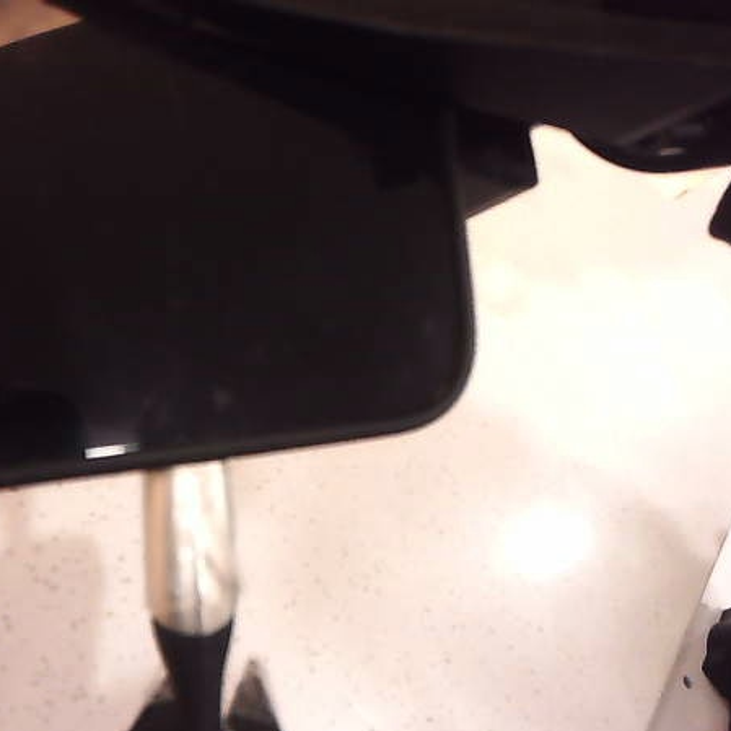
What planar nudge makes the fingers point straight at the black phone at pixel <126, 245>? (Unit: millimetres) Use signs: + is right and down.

-7, -55

